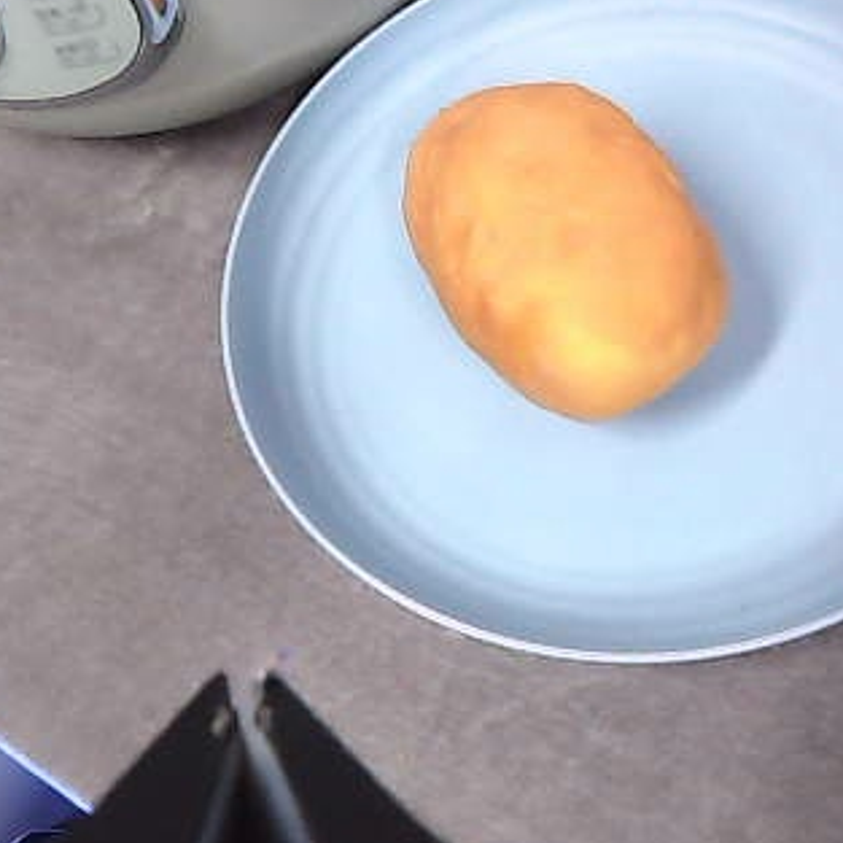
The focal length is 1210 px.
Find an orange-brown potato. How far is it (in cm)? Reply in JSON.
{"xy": [566, 251], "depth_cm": 26.5}
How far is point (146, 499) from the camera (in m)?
0.339
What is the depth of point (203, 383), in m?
0.347
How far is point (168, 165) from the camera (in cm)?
37.9
